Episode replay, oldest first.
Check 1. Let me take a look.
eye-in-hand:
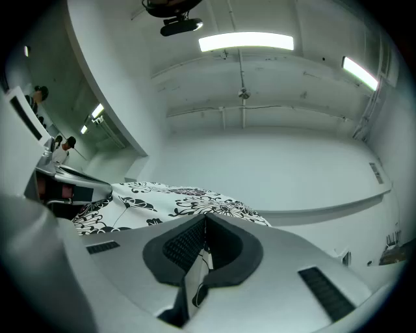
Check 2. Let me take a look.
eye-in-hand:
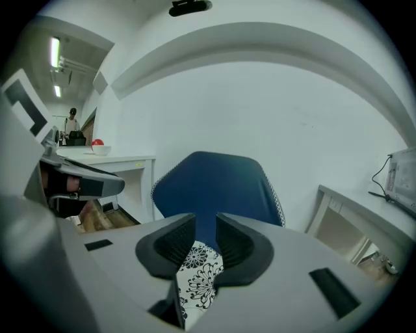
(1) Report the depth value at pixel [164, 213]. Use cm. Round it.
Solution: 36 centimetres
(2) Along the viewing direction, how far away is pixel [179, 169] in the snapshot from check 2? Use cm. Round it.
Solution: 36 centimetres
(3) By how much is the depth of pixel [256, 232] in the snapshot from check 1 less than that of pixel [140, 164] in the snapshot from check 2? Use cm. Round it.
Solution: 43 centimetres
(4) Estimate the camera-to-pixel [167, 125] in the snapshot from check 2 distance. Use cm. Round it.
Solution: 53 centimetres
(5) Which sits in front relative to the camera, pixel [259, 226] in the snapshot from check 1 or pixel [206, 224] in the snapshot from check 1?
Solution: Pixel [259, 226] in the snapshot from check 1
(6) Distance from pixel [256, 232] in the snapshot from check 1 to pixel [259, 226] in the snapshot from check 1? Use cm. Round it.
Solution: 1 centimetre
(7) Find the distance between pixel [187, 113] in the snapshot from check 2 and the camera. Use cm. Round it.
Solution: 48 centimetres
